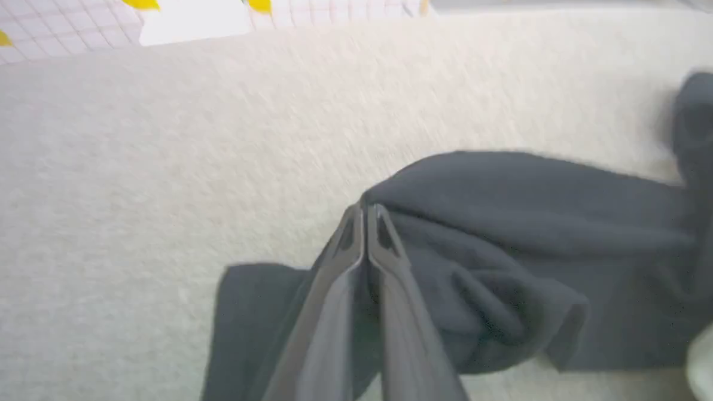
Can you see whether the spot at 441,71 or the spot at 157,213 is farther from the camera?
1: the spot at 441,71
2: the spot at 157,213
1
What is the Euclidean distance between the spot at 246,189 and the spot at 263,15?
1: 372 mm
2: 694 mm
2
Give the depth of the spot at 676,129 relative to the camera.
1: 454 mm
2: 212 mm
2
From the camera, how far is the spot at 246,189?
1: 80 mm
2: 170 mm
2
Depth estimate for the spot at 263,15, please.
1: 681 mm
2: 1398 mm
1
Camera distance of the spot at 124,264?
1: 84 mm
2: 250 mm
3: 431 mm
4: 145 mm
4
